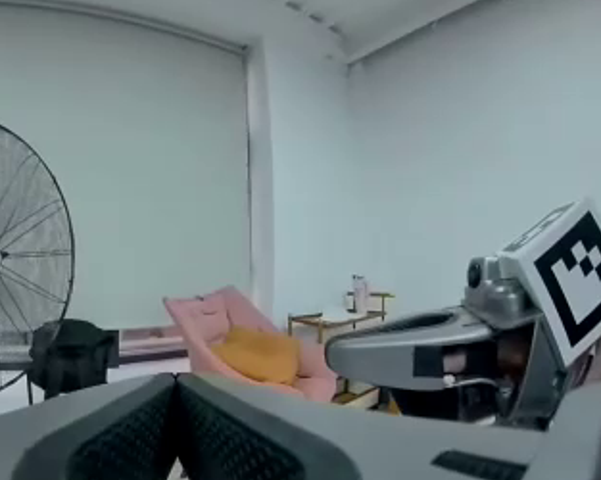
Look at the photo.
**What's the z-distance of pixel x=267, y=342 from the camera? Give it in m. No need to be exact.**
1.34 metres

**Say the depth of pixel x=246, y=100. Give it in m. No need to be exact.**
1.95 metres

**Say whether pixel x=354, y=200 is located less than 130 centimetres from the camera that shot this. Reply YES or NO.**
NO

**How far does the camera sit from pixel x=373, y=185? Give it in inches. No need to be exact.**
98 inches

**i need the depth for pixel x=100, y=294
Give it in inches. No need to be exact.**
48 inches

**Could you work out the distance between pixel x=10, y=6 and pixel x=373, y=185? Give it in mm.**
2838 millimetres

